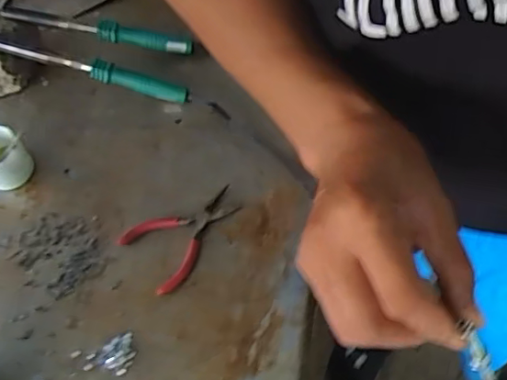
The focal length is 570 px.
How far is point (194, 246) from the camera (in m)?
0.679
